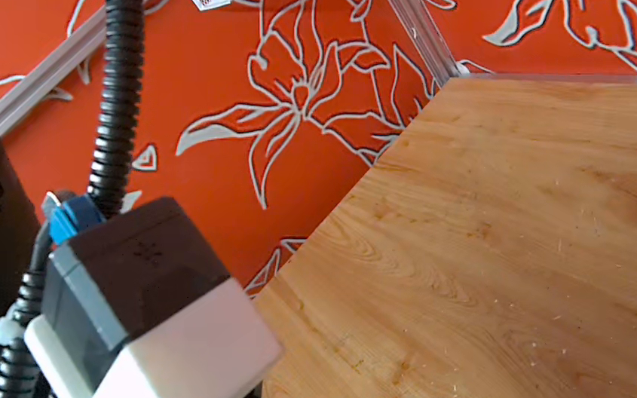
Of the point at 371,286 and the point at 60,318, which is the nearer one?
the point at 60,318

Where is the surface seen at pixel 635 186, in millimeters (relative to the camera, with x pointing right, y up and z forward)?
(318, 12, 515)

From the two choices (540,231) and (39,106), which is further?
(39,106)

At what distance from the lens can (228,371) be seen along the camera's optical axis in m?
0.103

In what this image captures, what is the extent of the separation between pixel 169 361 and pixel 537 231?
52.4 cm

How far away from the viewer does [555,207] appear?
55.8 centimetres

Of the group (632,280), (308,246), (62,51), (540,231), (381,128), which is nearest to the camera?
(632,280)

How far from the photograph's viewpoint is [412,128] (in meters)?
0.861

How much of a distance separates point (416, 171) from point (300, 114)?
0.210 metres

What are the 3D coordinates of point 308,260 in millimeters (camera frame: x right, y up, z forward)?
(-17, -88, 786)

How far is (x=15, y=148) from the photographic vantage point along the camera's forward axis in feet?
2.158

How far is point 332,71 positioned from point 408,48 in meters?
0.160

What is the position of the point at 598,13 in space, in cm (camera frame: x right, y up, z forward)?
(34.2, 21.3, 62.0)

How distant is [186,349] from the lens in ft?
0.332

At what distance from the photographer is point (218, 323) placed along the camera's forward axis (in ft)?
0.351

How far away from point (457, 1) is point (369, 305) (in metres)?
0.473

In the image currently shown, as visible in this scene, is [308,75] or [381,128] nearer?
[308,75]

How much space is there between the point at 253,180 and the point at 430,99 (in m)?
0.370

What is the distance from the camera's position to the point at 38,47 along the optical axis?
649 millimetres

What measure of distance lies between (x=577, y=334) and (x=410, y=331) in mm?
174

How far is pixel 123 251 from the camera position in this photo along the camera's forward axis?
0.348ft

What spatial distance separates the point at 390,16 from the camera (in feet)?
2.880

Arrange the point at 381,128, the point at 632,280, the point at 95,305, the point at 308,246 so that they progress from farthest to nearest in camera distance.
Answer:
the point at 381,128 → the point at 308,246 → the point at 632,280 → the point at 95,305
